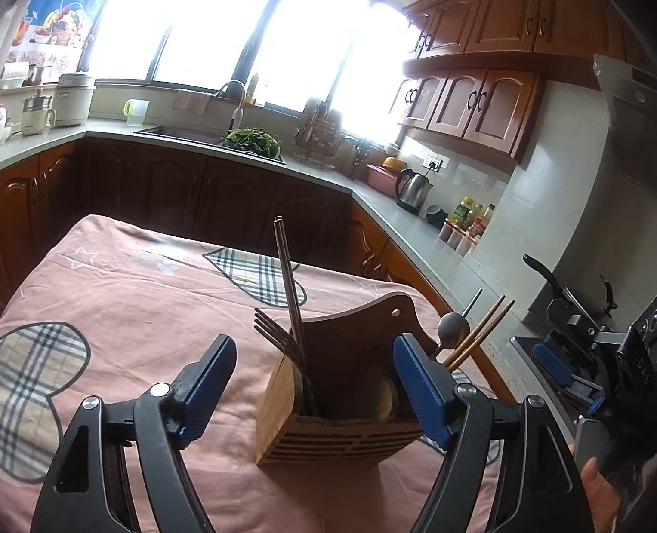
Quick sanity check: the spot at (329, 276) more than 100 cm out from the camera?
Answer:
No
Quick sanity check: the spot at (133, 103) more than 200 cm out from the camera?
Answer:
No
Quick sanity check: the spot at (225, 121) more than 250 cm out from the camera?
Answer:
No
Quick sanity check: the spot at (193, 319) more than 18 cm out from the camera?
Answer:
Yes
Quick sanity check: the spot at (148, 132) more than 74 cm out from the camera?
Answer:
Yes
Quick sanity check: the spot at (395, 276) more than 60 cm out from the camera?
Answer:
Yes
